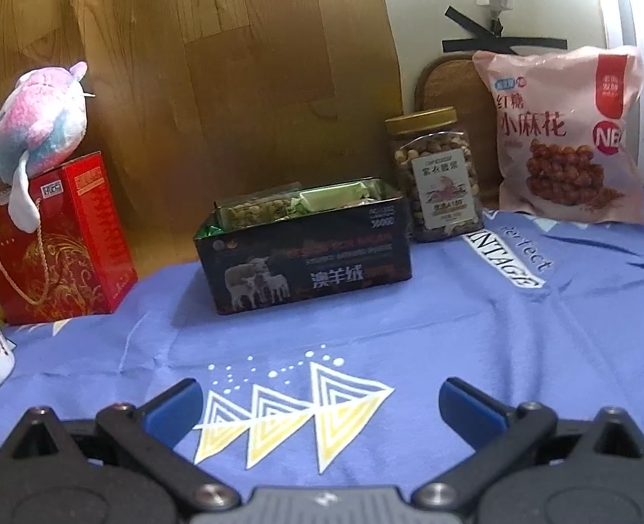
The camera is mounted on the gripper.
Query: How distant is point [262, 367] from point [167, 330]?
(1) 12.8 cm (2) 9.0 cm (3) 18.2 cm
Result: 1
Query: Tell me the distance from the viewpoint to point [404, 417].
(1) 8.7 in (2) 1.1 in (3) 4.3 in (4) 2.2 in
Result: 1
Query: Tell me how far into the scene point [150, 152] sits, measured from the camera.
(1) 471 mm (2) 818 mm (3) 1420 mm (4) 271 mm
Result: 1
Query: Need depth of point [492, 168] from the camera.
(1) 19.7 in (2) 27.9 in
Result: 1
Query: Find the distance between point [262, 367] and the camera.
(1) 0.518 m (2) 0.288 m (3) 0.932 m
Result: 2
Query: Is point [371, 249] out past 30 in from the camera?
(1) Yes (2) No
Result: 2
